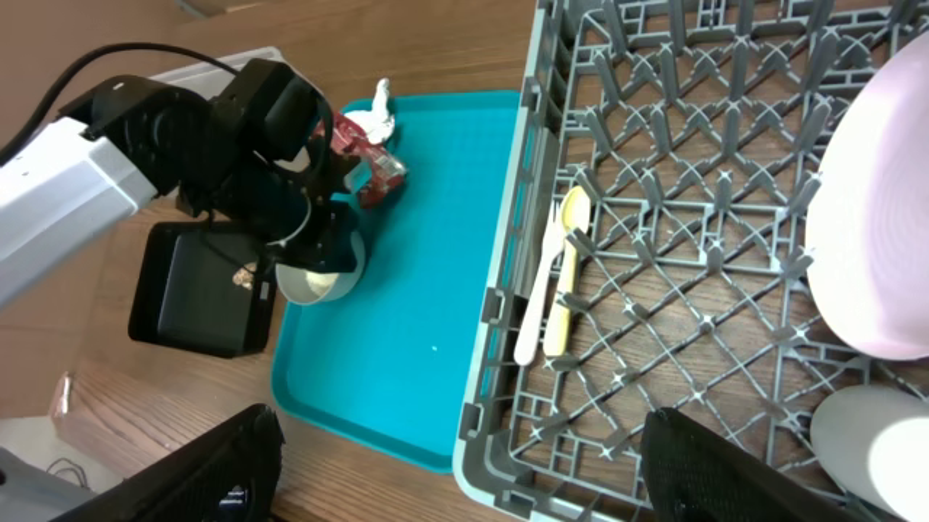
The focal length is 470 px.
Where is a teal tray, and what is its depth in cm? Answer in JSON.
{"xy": [375, 347], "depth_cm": 54.9}
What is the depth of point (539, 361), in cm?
44.8
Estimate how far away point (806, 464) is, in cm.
34.1
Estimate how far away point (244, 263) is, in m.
0.684
